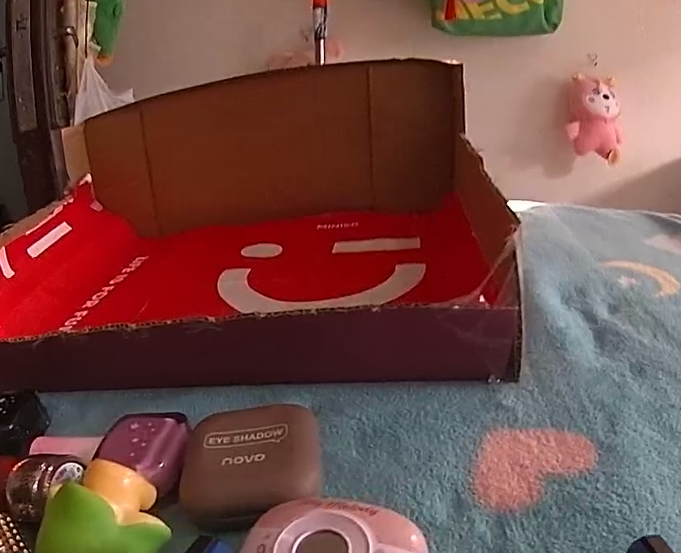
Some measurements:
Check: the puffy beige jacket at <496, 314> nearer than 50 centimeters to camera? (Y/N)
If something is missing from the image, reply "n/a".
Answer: n/a
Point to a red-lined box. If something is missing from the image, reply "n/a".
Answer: <232, 346>
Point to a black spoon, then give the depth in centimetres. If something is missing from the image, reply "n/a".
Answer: n/a
